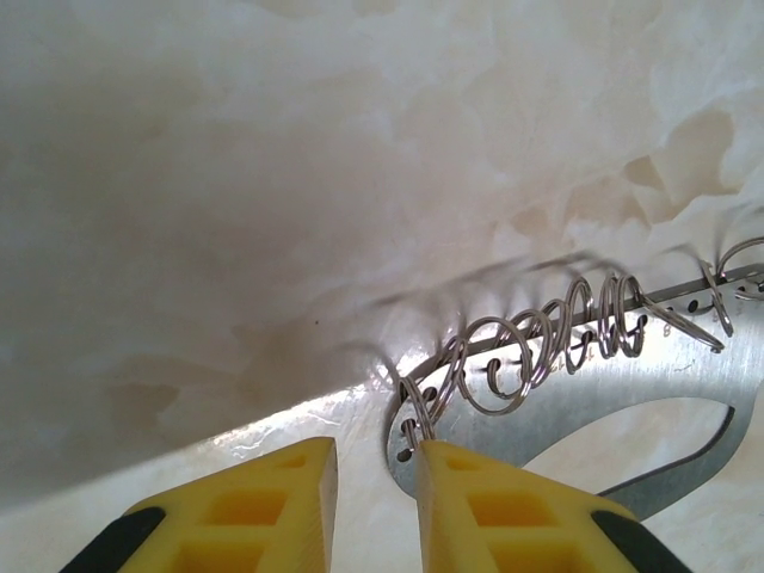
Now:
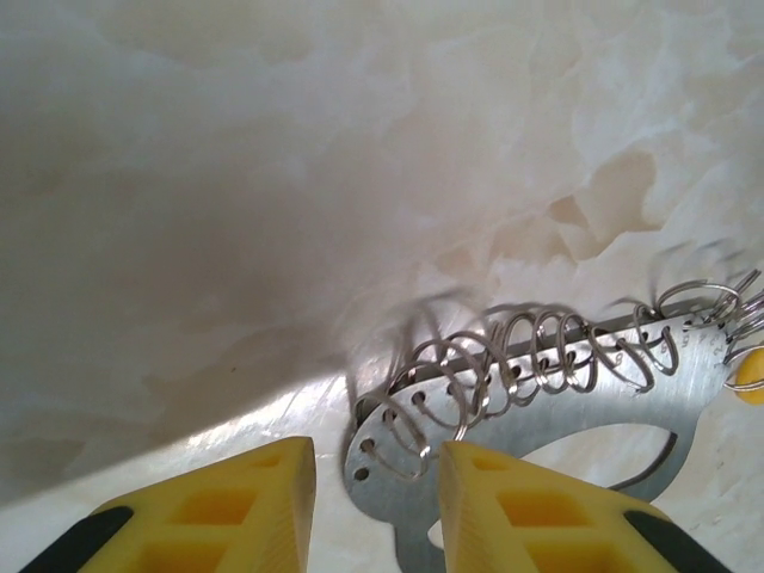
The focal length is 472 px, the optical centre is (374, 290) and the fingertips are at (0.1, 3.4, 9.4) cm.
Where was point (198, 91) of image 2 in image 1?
[292, 43]
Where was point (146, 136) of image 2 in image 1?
[243, 86]
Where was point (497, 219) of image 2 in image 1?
[573, 178]
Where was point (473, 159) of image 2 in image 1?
[552, 115]
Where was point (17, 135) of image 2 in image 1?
[129, 83]
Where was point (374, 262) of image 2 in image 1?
[453, 218]
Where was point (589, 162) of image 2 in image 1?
[666, 122]
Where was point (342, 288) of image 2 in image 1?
[422, 244]
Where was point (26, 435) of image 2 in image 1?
[127, 379]
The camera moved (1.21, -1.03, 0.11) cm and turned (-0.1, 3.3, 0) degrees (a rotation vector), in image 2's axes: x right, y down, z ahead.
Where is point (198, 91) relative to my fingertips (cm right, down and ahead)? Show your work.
Same point in image 1: (292, 43)
Lens distortion: small
Without the rotation = (292, 43) rotated by (0.1, -3.3, 0) degrees = (264, 39)
Parallax in x = 264 − 198 = 66 px
Pixels from centre = 264 − 374 = -110 px
Depth = (focal length × move right − pixels from centre × move ahead) / parallax = (472 × 1.21 − (-110) × 0.11) / 66 = (571.12 − (-12.1)) / 66 = 583.22 / 66 = 8.8 cm
Right of the camera = (x − centre x) × depth / focal length = (198 − 374) × 8.8 / 472 = -3.3 cm
Down from the camera = (y − centre y) × depth / focal length = (91 − 290) × 8.8 / 472 = -3.7 cm
From the fingertips = (right, down, depth) − fingertips = (-3.3, -3.7, 8.8) − (0.1, 3.4, 9.4) = (-3.4, -7.1, -0.6) cm
Between the fingers? no
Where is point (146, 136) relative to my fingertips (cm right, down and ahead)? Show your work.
Same point in image 1: (243, 86)
Lens distortion: small
Without the rotation = (243, 86) rotated by (0.1, -3.3, 0) degrees = (213, 81)
Parallax in x = 213 − 146 = 67 px
Pixels from centre = 213 − 374 = -161 px
Depth = (focal length × move right − pixels from centre × move ahead) / parallax = (472 × 1.21 − (-161) × 0.11) / 67 = (571.12 − (-17.71)) / 67 = 588.83 / 67 = 8.8 cm
Right of the camera = (x − centre x) × depth / focal length = (146 − 374) × 8.8 / 472 = -4.3 cm
Down from the camera = (y − centre y) × depth / focal length = (136 − 290) × 8.8 / 472 = -2.9 cm
From the fingertips = (right, down, depth) − fingertips = (-4.3, -2.9, 8.8) − (0.1, 3.4, 9.4) = (-4.4, -6.3, -0.6) cm
Between the fingers? no
